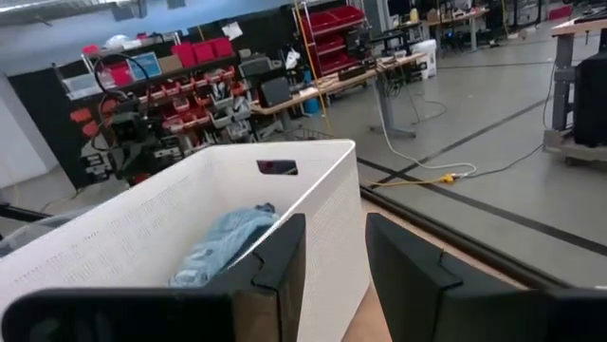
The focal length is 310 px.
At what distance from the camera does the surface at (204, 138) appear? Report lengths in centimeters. 251.8 cm
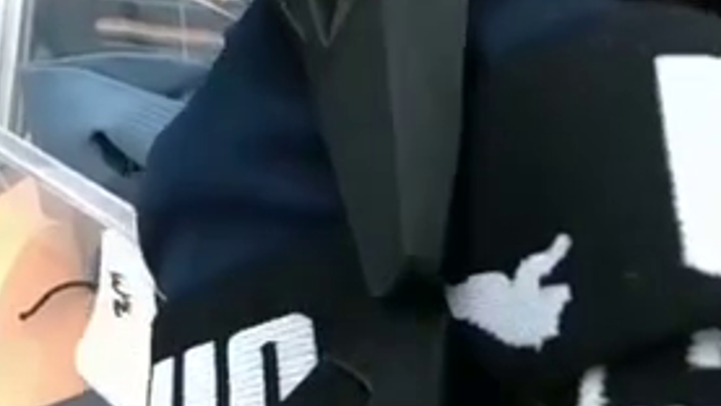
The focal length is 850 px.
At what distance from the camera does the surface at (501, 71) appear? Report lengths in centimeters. 9.5 cm
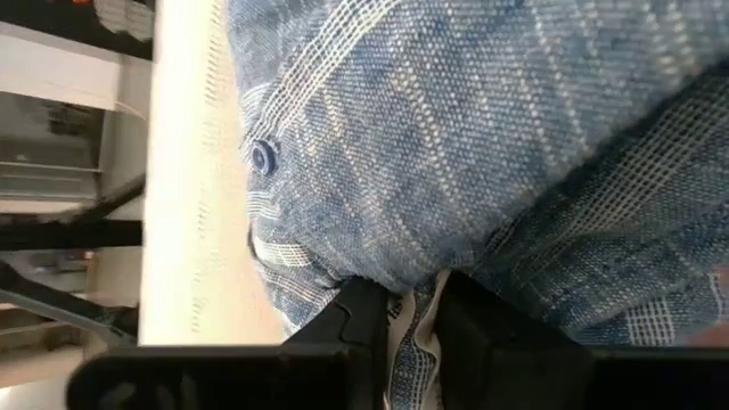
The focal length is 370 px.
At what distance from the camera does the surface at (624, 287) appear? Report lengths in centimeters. 7.7 cm
